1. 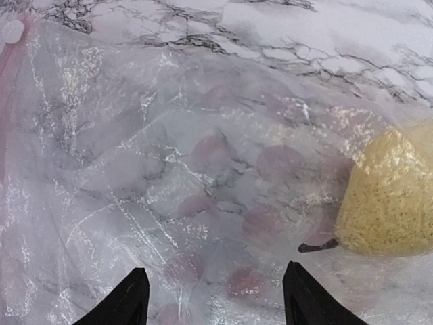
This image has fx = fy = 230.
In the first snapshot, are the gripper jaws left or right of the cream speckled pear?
left
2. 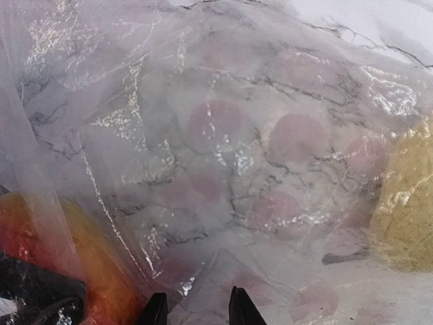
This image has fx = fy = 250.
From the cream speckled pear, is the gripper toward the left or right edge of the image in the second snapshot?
left
